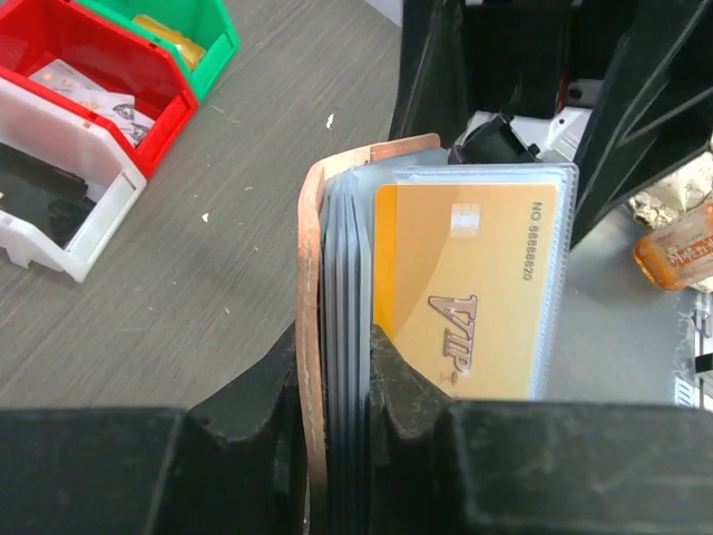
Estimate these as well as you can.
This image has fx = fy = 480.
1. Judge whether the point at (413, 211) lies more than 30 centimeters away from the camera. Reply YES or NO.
NO
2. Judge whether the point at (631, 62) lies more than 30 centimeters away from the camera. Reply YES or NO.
NO
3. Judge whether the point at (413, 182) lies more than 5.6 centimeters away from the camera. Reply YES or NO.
YES
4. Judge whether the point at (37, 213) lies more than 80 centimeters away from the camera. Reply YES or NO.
NO
